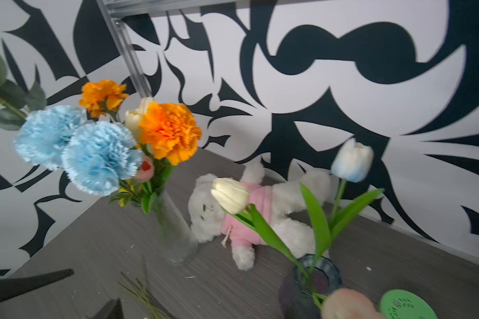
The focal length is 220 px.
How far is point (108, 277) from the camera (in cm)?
52.3
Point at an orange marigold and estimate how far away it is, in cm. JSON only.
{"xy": [171, 131], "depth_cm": 24.5}
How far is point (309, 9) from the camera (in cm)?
34.1
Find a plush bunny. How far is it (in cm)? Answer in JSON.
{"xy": [279, 200], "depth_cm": 45.0}
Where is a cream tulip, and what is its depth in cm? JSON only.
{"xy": [231, 195], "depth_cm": 23.5}
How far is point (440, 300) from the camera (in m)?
0.362
